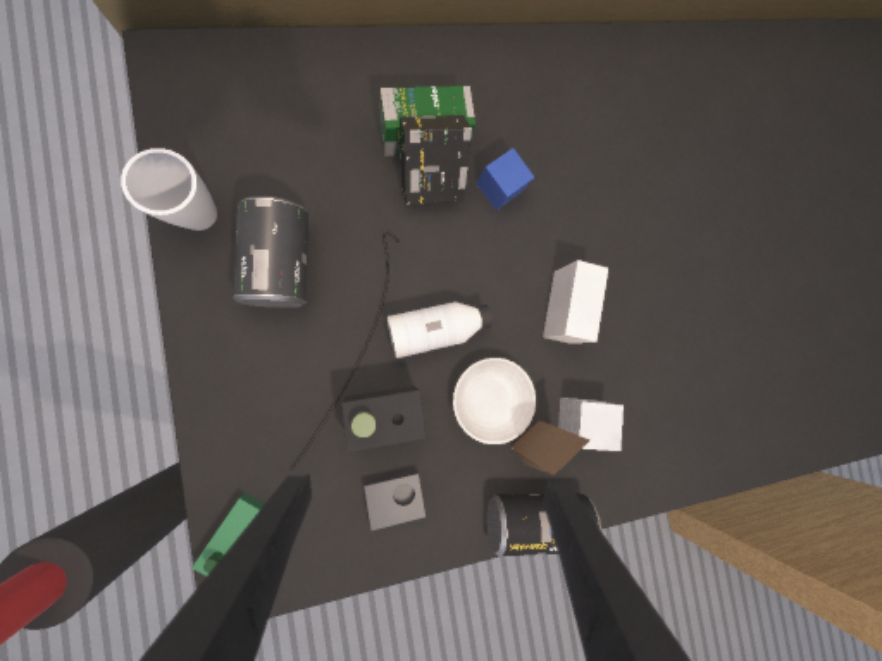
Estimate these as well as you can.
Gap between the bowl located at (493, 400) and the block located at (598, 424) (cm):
4.5
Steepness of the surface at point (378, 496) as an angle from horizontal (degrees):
0
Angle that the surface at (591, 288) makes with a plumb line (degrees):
90
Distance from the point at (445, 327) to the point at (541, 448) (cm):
17.8
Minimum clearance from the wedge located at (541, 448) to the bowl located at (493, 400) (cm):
1.3
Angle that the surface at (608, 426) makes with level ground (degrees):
0
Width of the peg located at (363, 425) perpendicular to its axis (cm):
2.5
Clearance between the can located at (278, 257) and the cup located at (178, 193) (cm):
2.9
